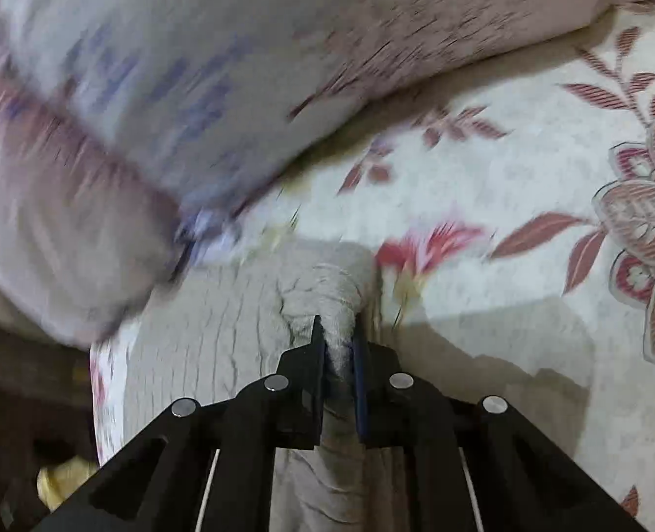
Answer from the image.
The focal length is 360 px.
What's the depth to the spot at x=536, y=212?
approximately 13.1 cm

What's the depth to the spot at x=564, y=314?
approximately 11.0 cm

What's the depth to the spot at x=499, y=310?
approximately 12.8 cm

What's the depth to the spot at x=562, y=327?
approximately 10.9 cm

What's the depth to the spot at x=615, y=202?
approximately 10.8 cm

